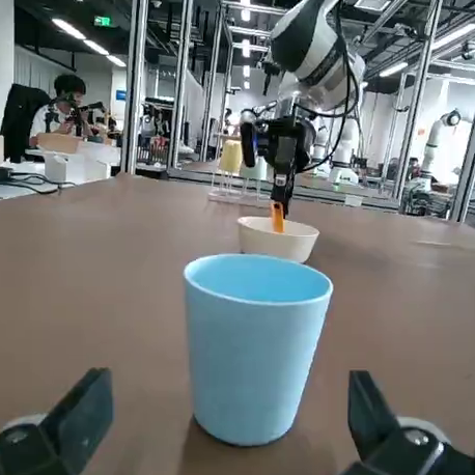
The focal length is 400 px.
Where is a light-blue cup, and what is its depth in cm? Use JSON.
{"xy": [255, 308], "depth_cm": 17.9}
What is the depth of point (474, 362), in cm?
33.8
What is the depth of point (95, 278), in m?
0.411
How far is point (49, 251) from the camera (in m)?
0.472
